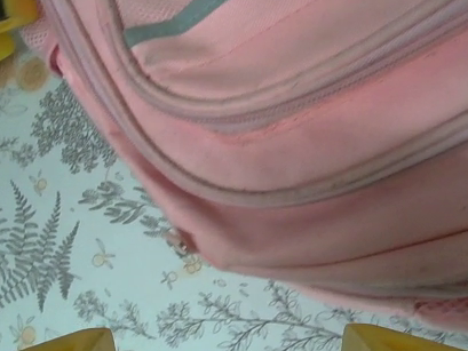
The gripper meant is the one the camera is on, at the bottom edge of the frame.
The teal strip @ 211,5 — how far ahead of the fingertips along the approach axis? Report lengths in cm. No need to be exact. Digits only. 11
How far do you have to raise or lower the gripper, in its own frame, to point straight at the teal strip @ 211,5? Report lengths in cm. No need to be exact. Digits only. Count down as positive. -6
